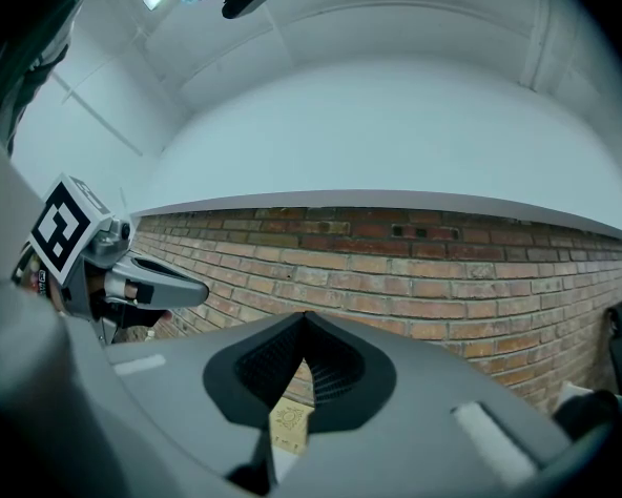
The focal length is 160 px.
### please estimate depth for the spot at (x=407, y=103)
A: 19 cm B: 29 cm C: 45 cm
C

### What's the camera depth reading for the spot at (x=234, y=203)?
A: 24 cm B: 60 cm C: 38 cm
B

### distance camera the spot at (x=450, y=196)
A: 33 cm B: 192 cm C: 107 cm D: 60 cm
A

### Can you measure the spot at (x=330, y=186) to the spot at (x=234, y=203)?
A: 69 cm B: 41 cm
B

